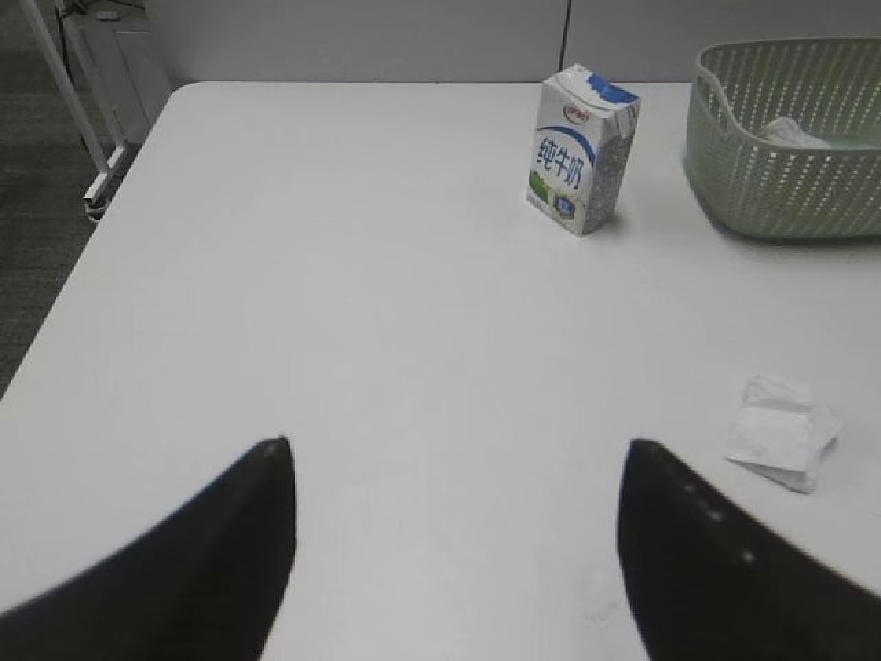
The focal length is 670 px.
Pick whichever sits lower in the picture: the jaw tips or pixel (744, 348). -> the jaw tips
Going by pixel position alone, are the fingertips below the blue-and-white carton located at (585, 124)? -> yep
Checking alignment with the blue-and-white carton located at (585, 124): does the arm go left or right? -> right
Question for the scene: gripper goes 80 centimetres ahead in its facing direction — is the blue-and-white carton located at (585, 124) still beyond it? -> nope
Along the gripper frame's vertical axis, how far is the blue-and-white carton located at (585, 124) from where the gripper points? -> up by 3.0 centimetres
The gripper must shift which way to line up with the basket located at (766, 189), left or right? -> right
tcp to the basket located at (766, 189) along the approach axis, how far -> 36.9 centimetres
